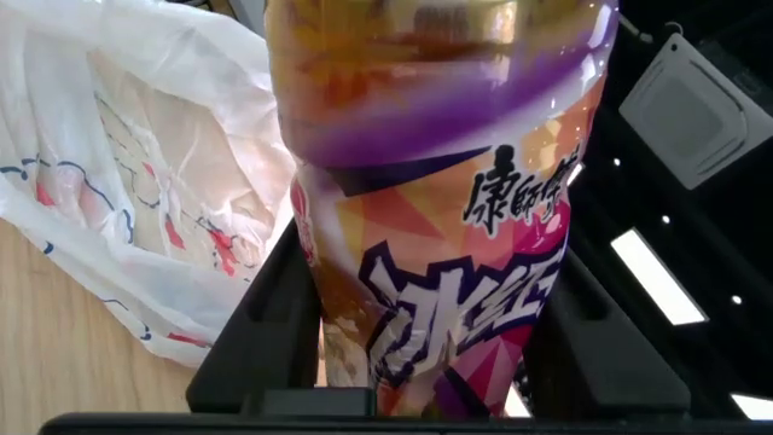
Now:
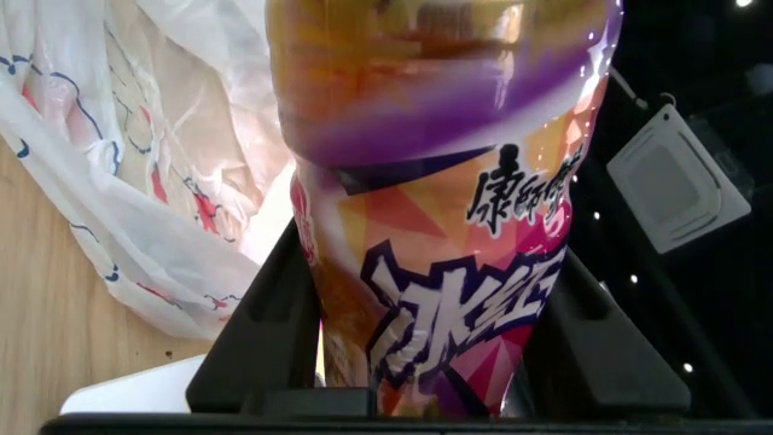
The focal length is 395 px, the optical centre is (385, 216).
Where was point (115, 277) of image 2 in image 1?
[148, 336]
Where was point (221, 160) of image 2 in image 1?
[228, 191]
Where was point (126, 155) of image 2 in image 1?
[138, 216]
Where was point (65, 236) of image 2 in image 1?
[100, 310]
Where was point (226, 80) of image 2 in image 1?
[218, 114]
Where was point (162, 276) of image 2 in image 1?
[190, 324]
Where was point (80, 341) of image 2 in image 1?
[129, 399]
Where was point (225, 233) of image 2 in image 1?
[244, 261]
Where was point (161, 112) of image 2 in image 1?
[163, 162]
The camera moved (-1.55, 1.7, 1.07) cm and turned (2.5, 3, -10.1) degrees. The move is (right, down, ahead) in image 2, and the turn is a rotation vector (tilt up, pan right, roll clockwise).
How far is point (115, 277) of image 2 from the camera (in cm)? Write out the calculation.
In image 1: (148, 336)
Lens distortion: small
With the camera's turn undone = (148, 336) rotated by (-2.5, -3, 10.1) degrees = (96, 312)
Disparity in y = 312 - 277 = 35 px
Pixels from centre = 312 - 216 = 96 px
Depth = (focal length * move down - pixels from centre * move ahead) / disparity = (395 * 1.7 - 96 * 1.07) / 35 = (671.5 - 102.72) / 35 = 568.78 / 35 = 16.3 cm
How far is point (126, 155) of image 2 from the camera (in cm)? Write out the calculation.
In image 1: (138, 216)
Lens distortion: small
With the camera's turn undone = (138, 216) rotated by (-2.5, -3, 10.1) degrees = (111, 187)
Disparity in y = 187 - 155 = 32 px
Pixels from centre = 187 - 216 = -29 px
Depth = (focal length * move down - pixels from centre * move ahead) / disparity = (395 * 1.7 - (-29) * 1.07) / 32 = (671.5 - (-31.03)) / 32 = 702.53 / 32 = 22.0 cm
